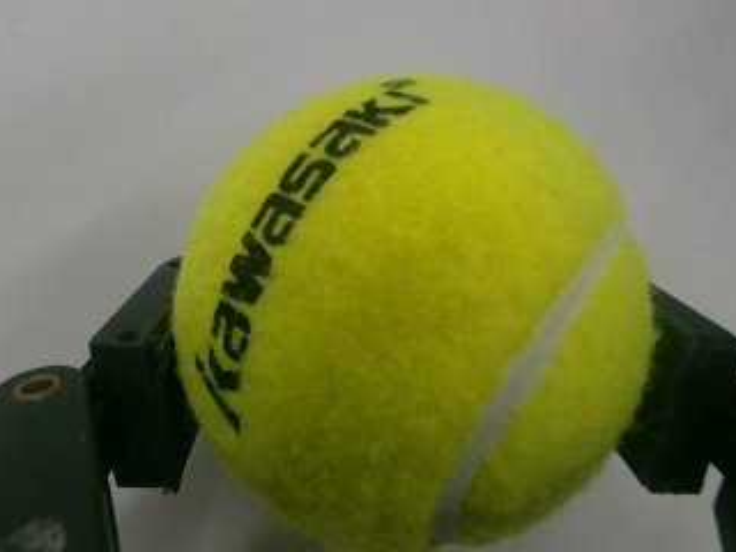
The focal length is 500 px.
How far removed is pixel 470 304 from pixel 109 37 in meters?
0.15

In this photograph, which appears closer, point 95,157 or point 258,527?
point 258,527

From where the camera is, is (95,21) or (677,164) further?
(677,164)

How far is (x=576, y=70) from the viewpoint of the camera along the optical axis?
0.17m

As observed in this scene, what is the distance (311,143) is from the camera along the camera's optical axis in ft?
0.15

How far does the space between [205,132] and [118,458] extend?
0.09 m

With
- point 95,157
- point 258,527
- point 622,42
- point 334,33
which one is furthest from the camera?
point 622,42

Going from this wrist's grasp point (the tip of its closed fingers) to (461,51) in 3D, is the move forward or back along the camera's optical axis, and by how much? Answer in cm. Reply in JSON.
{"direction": "forward", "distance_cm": 5.5}

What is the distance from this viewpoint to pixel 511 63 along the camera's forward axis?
16.9 cm

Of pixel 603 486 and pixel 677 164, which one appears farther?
pixel 677 164

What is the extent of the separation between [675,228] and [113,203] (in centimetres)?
16.1

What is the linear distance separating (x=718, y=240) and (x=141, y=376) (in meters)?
0.17

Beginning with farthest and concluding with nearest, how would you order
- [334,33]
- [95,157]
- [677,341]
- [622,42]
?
1. [622,42]
2. [334,33]
3. [95,157]
4. [677,341]

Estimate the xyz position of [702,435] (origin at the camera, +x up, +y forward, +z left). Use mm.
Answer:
(-23, 76, -49)

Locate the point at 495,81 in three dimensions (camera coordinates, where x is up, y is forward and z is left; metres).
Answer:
(0.063, 0.164, -0.041)

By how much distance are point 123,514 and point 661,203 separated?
0.17 meters

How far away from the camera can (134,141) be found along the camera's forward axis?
0.13 metres

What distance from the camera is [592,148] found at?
16.2cm

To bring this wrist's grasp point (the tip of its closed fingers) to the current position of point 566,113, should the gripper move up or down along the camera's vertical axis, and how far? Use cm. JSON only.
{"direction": "up", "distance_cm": 5.4}

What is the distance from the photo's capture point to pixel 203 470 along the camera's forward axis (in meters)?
0.10

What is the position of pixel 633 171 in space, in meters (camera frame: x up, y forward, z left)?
(0.033, 0.162, -0.083)

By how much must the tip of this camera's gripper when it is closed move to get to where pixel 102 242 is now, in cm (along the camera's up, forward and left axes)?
(1.0, 0.7, 6.8)

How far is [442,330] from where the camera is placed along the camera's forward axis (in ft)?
0.13

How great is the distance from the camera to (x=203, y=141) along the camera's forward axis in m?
0.14

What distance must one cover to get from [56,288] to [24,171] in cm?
3.4

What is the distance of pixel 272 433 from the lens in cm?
4.4

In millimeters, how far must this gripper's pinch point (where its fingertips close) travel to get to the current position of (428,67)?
86
